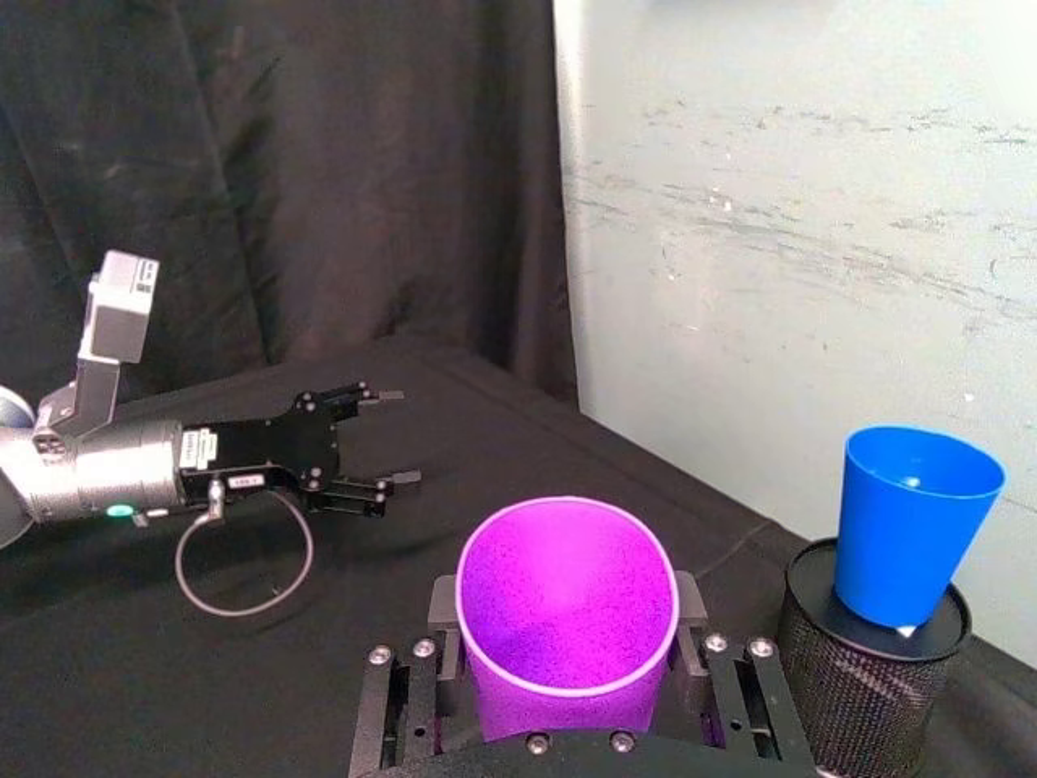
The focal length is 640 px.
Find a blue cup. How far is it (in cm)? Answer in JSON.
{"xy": [916, 517], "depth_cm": 26.7}
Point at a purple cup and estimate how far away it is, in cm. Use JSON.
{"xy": [567, 584], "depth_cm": 16.9}
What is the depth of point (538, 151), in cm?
93.4
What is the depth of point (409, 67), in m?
0.803
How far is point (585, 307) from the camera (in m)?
1.094
